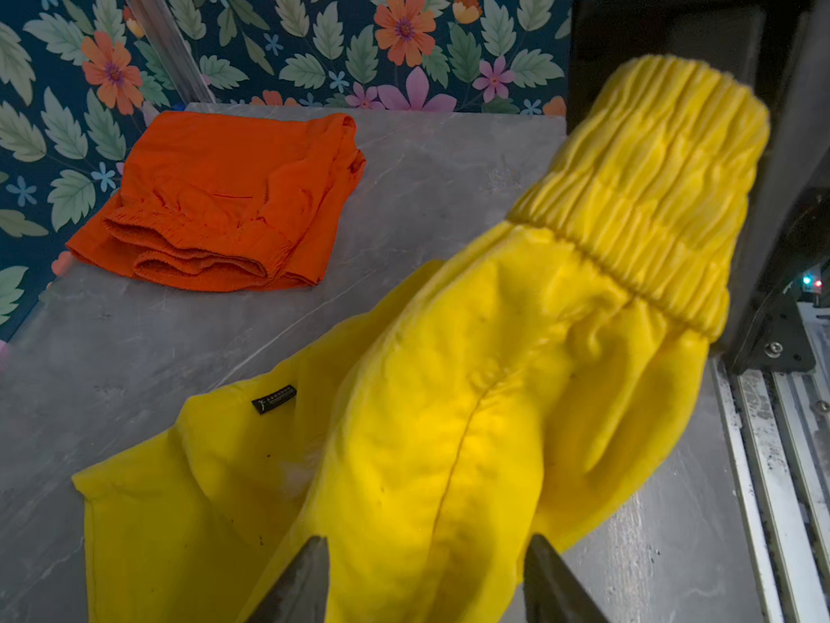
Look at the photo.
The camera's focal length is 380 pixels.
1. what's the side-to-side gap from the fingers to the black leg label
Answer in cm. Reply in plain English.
To be in line with the black leg label, the fingertips should slide 13.3cm left.
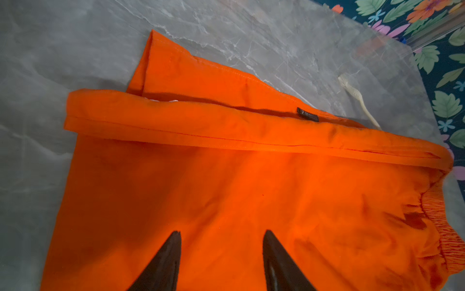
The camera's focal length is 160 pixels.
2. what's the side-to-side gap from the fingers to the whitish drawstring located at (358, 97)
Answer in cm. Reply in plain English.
To be in line with the whitish drawstring located at (358, 97), the fingertips should slide 26.6cm right.
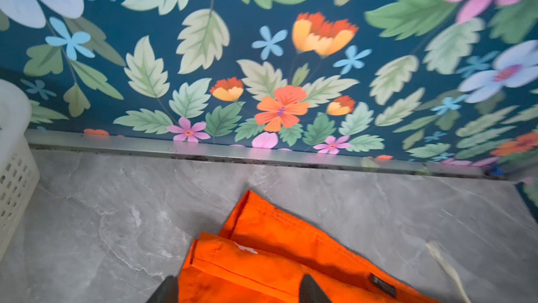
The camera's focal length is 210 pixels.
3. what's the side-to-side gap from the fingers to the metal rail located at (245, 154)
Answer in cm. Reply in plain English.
To be in line with the metal rail located at (245, 154), the fingertips should slide 1.2cm right.
